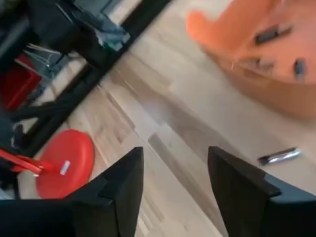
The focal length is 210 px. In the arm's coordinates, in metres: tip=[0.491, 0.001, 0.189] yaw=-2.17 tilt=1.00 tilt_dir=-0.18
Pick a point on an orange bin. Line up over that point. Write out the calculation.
Orange bin: pixel (286, 60)
Going straight down, the gripper lands at: (255, 202)
Error right in the image ≈ 0.079 m
Error up in the image ≈ 0.176 m
Image right, in the arm's axes = (cos(yaw), sin(yaw)) = (cos(-2.17), sin(-2.17)) = (-0.564, -0.826)
Image up, in the arm's axes = (-sin(yaw), cos(yaw)) = (0.826, -0.564)
Move = error right · image right + error up · image up = 0.079 · (-0.564, -0.826) + 0.176 · (0.826, -0.564) = (0.101, -0.165) m
Target = tip + move = (0.491, 0.001) + (0.101, -0.165) = (0.592, -0.164) m
Length of the move = √(0.101² + (-0.165)²) = 0.193 m
Lined up to begin with (within 0.02 m)? 0.193 ≥ 0.02, so no
